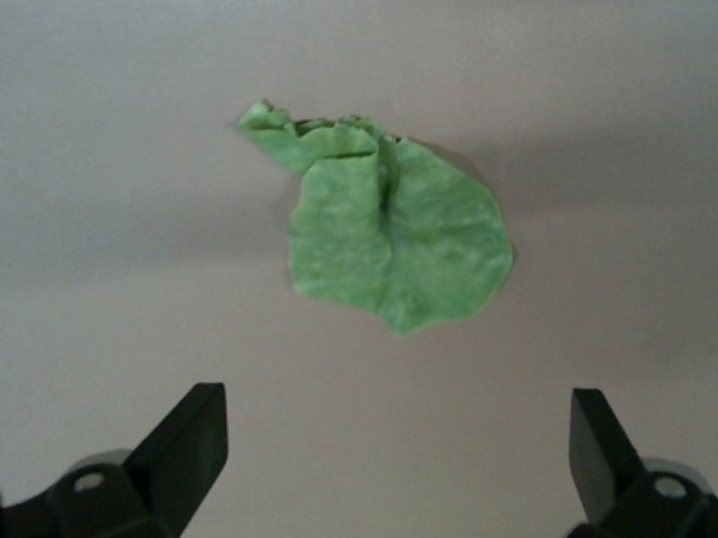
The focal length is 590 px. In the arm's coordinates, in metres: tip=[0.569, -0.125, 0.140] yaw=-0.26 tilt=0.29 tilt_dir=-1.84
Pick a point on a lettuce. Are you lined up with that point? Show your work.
Lettuce: at (394, 228)
Where the gripper would land: (414, 222)
Error right in the image ≈ -0.010 m
Error up in the image ≈ -0.004 m
Image right, in the arm's axes = (cos(yaw), sin(yaw)) = (cos(-0.26), sin(-0.26)) = (0.966, -0.257)
Image up, in the arm's axes = (-sin(yaw), cos(yaw)) = (0.257, 0.966)
Move = error right × image right + error up × image up = -0.010 × (0.966, -0.257) + (-0.004) × (0.257, 0.966) = (-0.011, -0.001) m
New position = tip + move = (0.569, -0.125) + (-0.011, -0.001) = (0.558, -0.126) m
Distance to move = √((-0.011)² + (-0.001)²) = 0.011 m
Lined up (within 0.02 m)? 0.011 < 0.02, so yes
